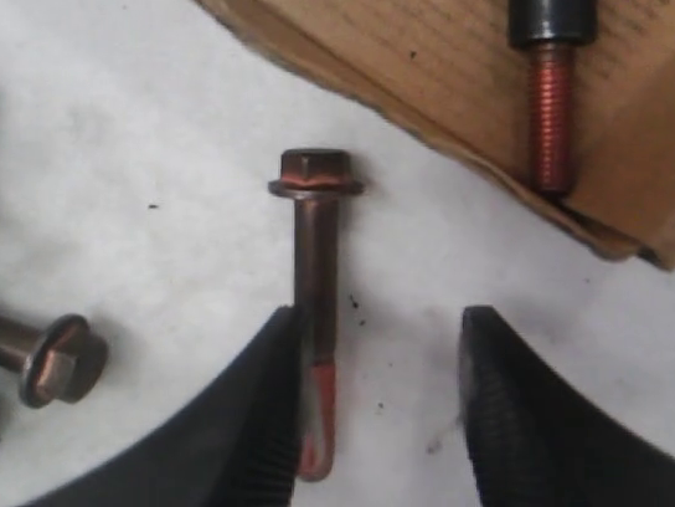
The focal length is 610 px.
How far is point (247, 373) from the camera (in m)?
0.089
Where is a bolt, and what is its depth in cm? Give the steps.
Pixel: (313, 283)
Opposite edges: (315, 149), (315, 481)
Size in pixels = 481 − 149 = 332 px
Physical size ≈ 7.5 cm
Distance from the camera = focal length × physical size / size in pixels = 610 × 7.5 / 332 = 13.8 cm
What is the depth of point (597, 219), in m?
0.115
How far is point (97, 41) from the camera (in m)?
0.138
